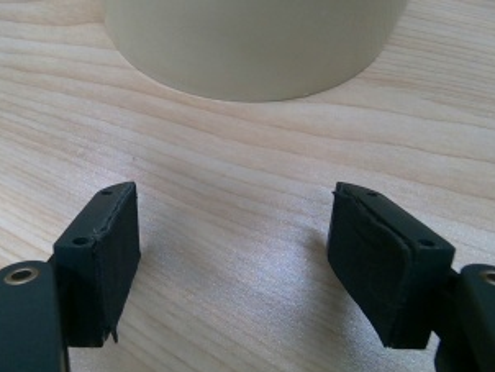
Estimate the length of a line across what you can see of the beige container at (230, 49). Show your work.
Real span ≈ 10.8 cm
Edges: (120, 50), (381, 50)
Span in the image = 381 - 120 = 261 px
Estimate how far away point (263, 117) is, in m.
0.134
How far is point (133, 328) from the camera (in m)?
0.097
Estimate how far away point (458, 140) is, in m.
0.127
